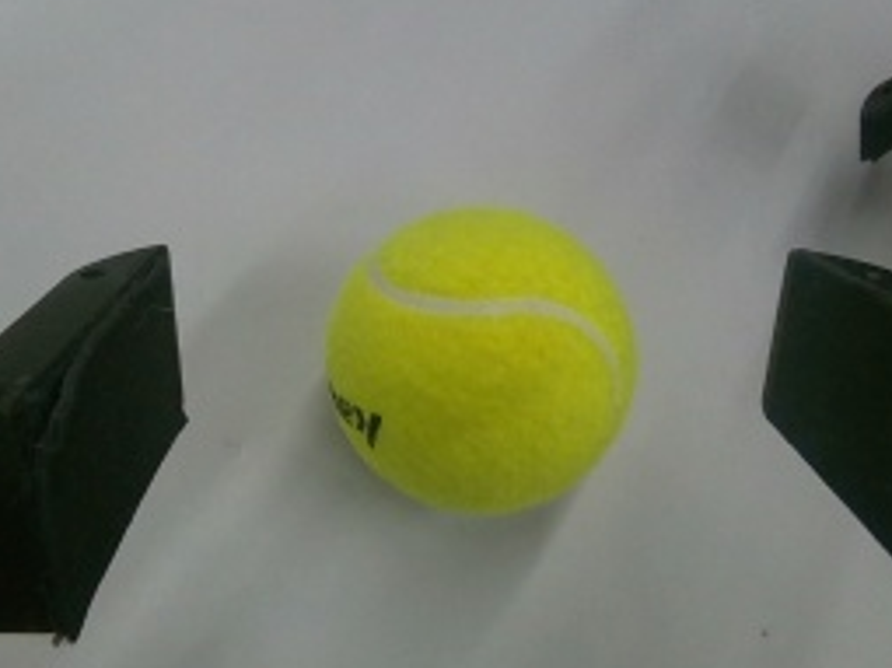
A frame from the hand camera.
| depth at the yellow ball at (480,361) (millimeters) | 135 |
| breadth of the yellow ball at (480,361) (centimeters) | 6.2 |
